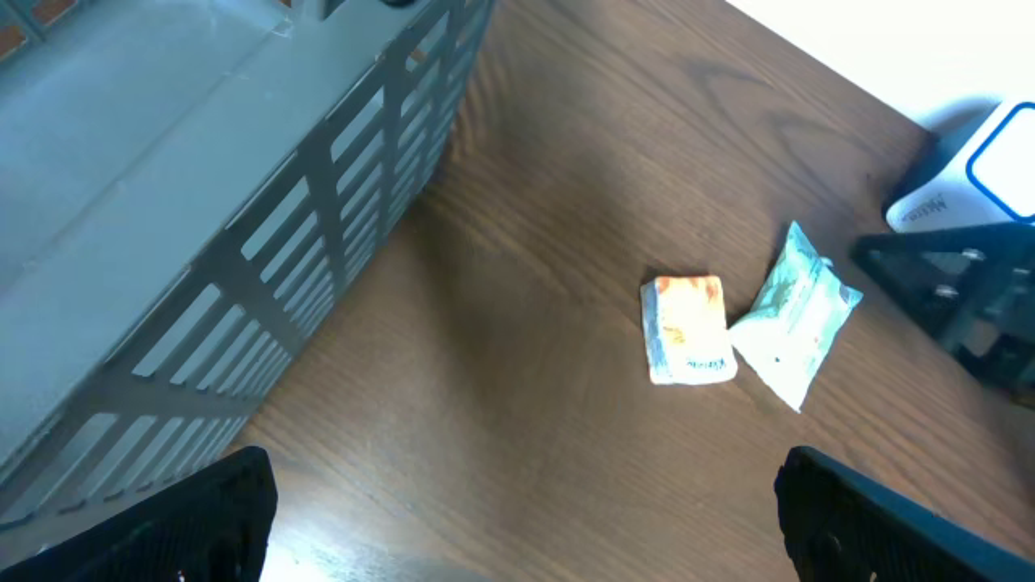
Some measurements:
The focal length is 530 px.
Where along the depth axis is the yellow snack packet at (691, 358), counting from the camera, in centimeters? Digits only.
36.1
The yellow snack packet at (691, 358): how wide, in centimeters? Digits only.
5.6
